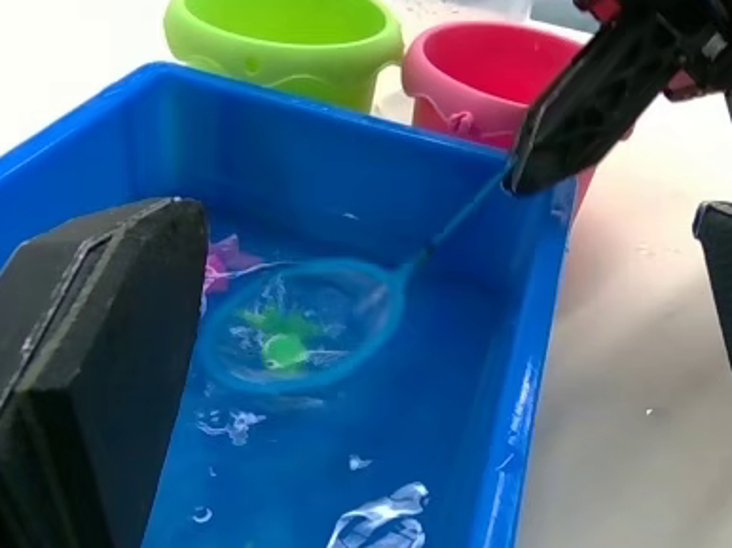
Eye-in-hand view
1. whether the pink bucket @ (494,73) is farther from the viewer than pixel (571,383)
Yes.
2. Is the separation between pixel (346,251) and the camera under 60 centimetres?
Yes.
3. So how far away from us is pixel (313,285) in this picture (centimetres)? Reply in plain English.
From where the picture was taken, pixel (313,285) is about 30.5 centimetres away.
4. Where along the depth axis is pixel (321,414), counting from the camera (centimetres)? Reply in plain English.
The distance from the camera to pixel (321,414) is 24.9 centimetres.
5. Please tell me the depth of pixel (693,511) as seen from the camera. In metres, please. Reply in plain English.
Pixel (693,511) is at a depth of 0.254 metres.
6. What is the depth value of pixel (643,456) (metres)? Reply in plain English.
Along the camera's viewing axis, pixel (643,456) is 0.271 metres out.
